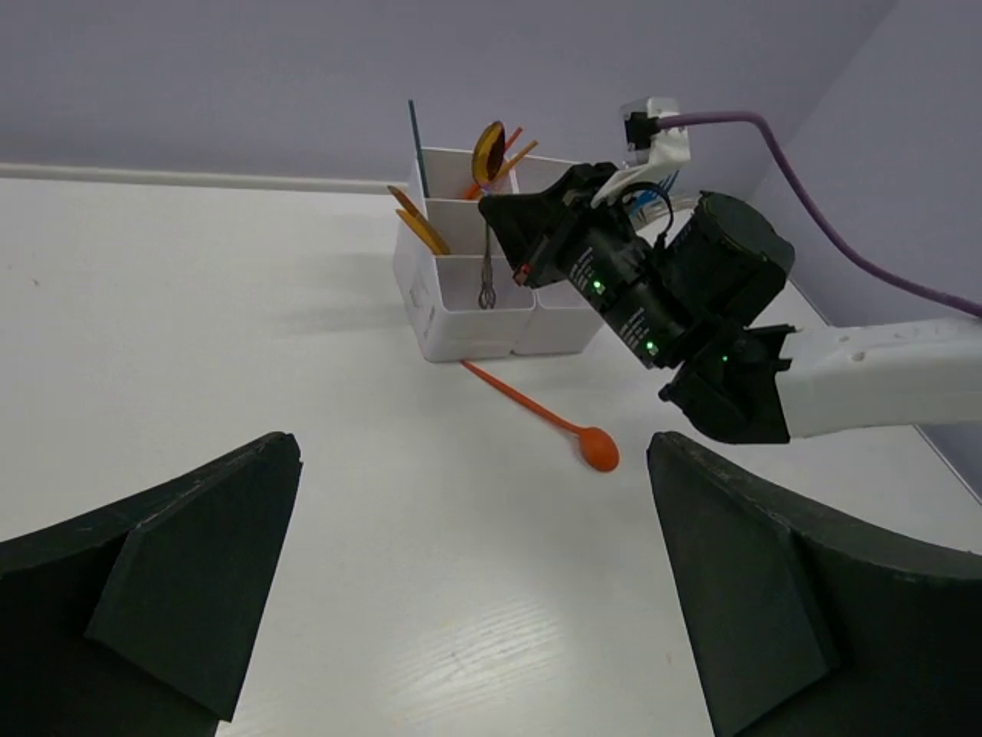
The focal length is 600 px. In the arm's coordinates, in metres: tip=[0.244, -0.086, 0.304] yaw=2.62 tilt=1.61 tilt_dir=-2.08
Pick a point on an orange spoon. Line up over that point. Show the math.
Orange spoon: pixel (540, 412)
Going straight down, the gripper lands at: (336, 712)
Error right in the picture: about 0.143 m
Error up in the picture: about 0.260 m
Picture right, in the arm's axes = (cos(yaw), sin(yaw)) = (cos(2.62), sin(2.62)) = (-0.867, 0.498)
Picture up, in the arm's axes = (-sin(yaw), cos(yaw)) = (-0.498, -0.867)
Move = error right * picture right + error up * picture up = 0.143 * (-0.867, 0.498) + 0.260 * (-0.498, -0.867) = (-0.253, -0.154) m
New position = tip + move = (0.244, -0.086) + (-0.253, -0.154) = (-0.009, -0.240) m
Length of the move = sqrt((-0.253)^2 + (-0.154)^2) = 0.296 m
Already lined up (within 0.02 m)? 0.296 >= 0.02, so no
